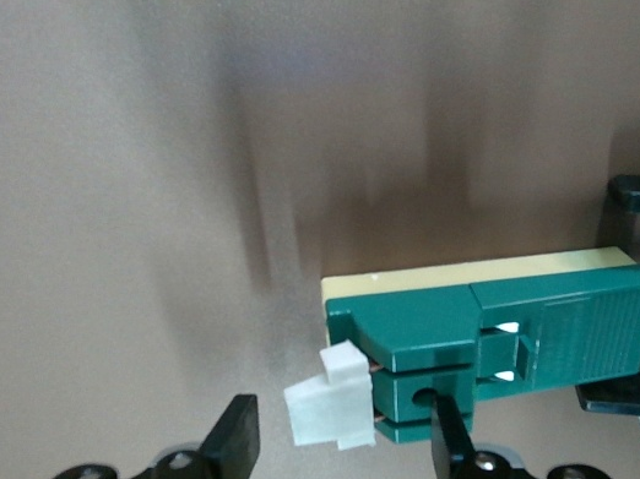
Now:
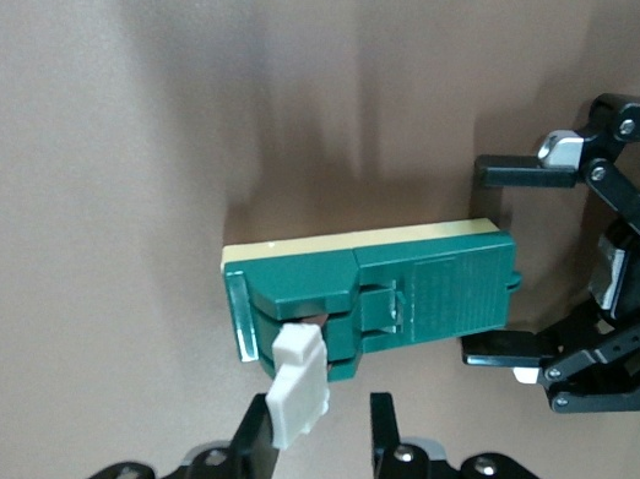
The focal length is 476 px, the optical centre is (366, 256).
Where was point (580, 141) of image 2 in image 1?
out of view
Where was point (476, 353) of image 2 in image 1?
[598, 399]
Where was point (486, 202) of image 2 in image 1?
[616, 227]
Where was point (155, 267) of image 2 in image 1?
[246, 300]
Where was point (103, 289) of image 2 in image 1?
[192, 322]
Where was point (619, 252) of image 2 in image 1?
out of view
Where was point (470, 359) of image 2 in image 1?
[590, 405]
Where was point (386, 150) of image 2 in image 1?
[508, 170]
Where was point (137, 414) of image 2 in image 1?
hidden
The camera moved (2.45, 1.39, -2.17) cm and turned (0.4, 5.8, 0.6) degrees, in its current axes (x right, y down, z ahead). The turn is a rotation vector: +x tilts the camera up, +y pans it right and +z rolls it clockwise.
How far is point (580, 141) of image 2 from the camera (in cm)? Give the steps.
Match in image 1: out of view, so can't triangulate
Depth by eye ≈ 18.0 cm
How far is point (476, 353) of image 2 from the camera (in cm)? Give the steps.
Match in image 1: (598, 399)
Lens distortion: small
Without the rotation = (598, 399) rotated by (-0.4, -5.8, -0.6) degrees = (543, 394)
Disparity in x = 543 - 476 = 67 px
Pixels from centre = 543 - 366 = 177 px
Depth = (focal length · move right - pixels from centre · move ahead) / disparity = (476 · 2.45 - 177 · (-2.17)) / 67 = (1166.2 - (-384.09)) / 67 = 1550.29 / 67 = 23.1 cm
